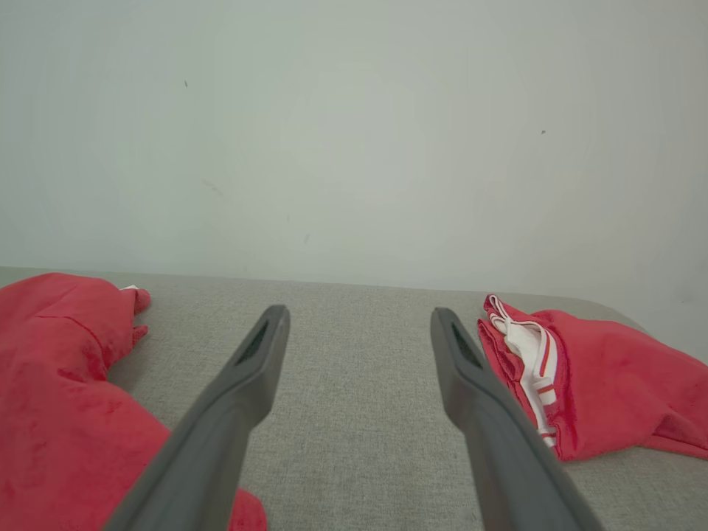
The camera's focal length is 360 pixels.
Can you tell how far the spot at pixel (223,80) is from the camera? About 56.8 centimetres.
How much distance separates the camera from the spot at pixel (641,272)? The depth is 63.8 centimetres.
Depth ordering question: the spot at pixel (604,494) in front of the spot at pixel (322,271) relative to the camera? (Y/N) Y
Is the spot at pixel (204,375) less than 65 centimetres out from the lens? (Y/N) Y
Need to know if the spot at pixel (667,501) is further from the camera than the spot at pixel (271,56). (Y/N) N
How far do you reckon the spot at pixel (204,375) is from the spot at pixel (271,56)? About 47.8 centimetres.
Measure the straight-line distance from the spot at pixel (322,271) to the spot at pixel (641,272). approx 58.0 centimetres
